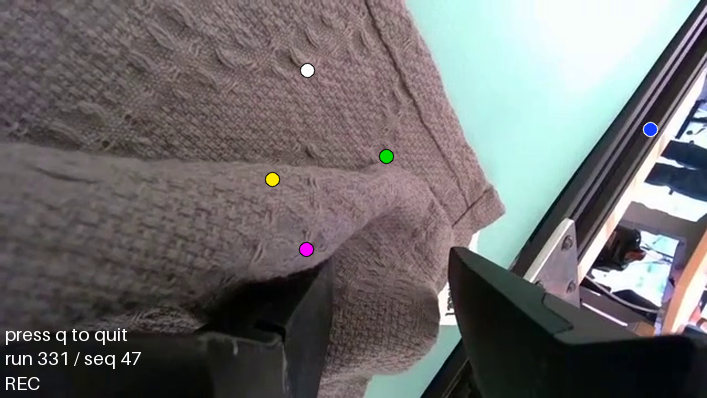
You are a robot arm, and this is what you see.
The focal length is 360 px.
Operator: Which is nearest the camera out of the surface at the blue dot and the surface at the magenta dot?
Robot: surface at the magenta dot
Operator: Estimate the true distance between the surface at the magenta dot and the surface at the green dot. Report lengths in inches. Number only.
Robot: 1.9
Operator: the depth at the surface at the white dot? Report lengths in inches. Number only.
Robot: 3.6
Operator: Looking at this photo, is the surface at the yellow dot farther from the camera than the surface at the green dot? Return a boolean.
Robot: False
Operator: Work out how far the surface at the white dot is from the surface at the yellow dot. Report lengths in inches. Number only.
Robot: 1.3
